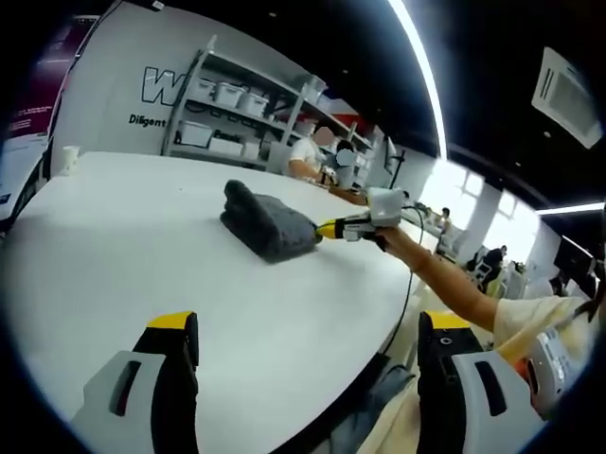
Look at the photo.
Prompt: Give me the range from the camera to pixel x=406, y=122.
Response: Around 420.7 centimetres.

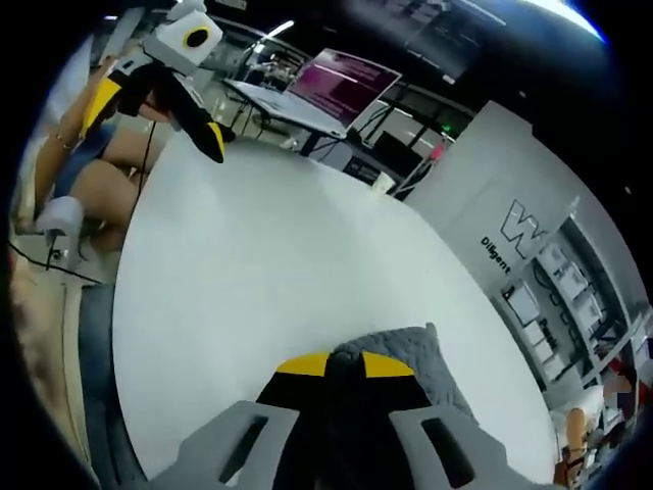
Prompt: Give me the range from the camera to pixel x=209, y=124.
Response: Around 16.8 centimetres.

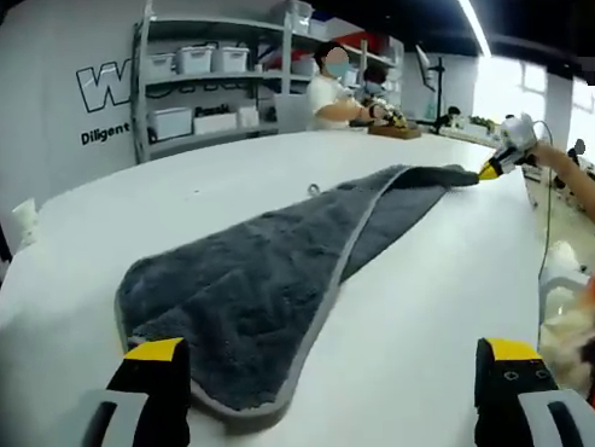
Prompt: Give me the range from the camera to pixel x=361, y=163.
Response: Around 69.5 centimetres.

